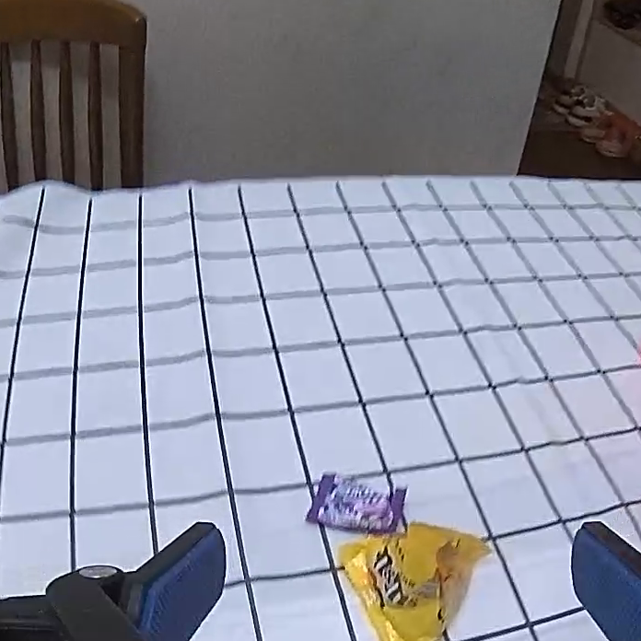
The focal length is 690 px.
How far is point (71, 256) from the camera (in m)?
0.404
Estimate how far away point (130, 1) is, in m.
0.875
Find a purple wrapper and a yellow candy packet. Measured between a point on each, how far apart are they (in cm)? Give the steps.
Purple wrapper: at (356, 502), depth ≈ 30.1 cm
Yellow candy packet: at (412, 588), depth ≈ 25.2 cm
Difference in the image plane ≈ 3.4 cm
Depth difference = 30.1 - 25.2 = 4.9 cm
Total distance = √(difference in the image plane² + depth difference²) = √(3.4² + 4.9²) = 6.0 cm
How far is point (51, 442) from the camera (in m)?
0.302
